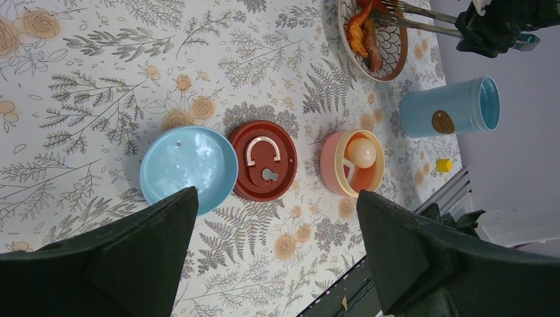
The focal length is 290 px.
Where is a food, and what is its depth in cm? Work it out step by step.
Location: (372, 49)
Opposite edges: (366, 20), (377, 70)
Size in the image = √((377 − 366)² + (70 − 20)²) = 51 px
Real size ≈ 9.4 cm
Distance = focal length × real size / size in the image = 290 × 9.4 / 51 = 53.5 cm
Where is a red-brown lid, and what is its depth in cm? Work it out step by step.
Location: (261, 141)
Opposite edges: (259, 121), (268, 200)
Size in the image = √((268 − 259)² + (200 − 121)²) = 80 px
Real size ≈ 11.2 cm
Distance = focal length × real size / size in the image = 290 × 11.2 / 80 = 40.6 cm
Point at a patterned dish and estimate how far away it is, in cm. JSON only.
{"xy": [391, 36], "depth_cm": 59.1}
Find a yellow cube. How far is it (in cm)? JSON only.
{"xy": [444, 162], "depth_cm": 71.5}
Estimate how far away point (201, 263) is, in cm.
36.3
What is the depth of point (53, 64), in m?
0.281
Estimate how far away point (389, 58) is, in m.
0.585
